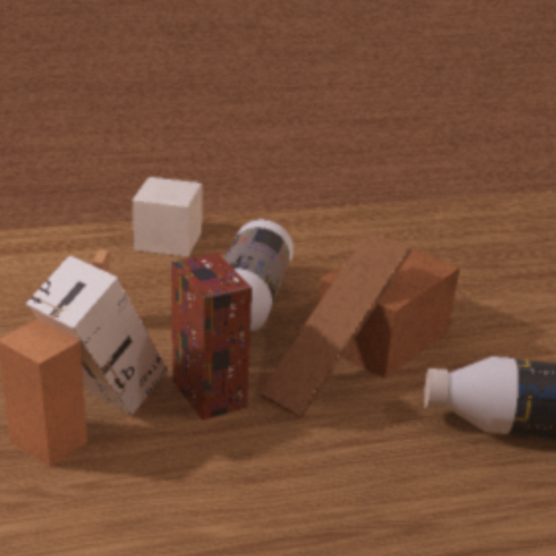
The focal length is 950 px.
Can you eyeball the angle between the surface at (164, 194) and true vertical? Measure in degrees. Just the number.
88
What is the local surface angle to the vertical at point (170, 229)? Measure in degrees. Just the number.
0
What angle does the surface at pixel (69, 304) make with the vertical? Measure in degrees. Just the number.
64
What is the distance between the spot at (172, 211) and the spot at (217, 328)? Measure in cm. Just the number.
26
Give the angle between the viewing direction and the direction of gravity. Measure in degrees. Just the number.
61
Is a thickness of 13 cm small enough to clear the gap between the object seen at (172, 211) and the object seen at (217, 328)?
Yes
